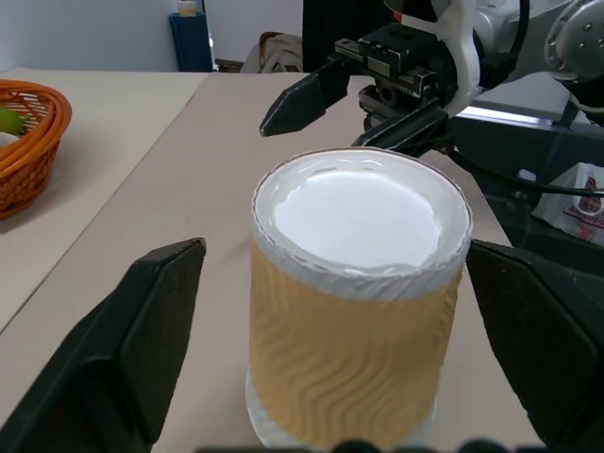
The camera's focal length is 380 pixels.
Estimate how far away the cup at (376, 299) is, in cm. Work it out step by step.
True size ≈ 5.9 cm
Edge pixels: (250, 296), (455, 302)
Size in the image = √((455 - 250)² + (302 - 296)²) = 205 px
Distance from the camera = focal length · true size / size in the image = 380 · 5.9 / 205 = 10.9 cm
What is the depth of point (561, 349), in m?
0.066
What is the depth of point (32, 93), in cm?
42.8
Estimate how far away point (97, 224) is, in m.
0.338
